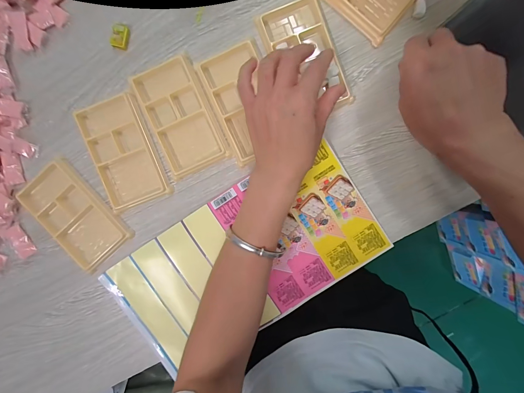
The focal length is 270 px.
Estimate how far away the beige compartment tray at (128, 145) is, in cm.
33.7
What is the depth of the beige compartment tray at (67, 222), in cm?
33.7
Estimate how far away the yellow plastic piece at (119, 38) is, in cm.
32.2
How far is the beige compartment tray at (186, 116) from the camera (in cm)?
33.2
